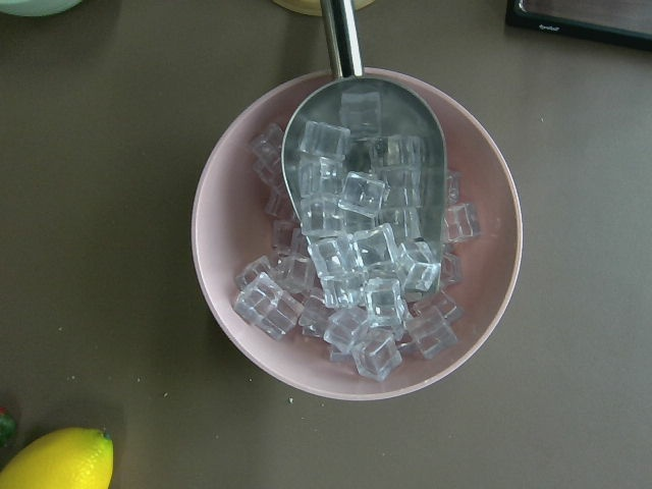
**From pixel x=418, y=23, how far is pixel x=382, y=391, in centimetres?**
29.4cm

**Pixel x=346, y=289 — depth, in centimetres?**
29.4cm

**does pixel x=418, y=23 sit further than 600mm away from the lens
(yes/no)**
no

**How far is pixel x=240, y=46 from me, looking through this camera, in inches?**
15.2in

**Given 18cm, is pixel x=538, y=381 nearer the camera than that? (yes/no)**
no

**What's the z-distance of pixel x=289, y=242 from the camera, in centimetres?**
34.2cm

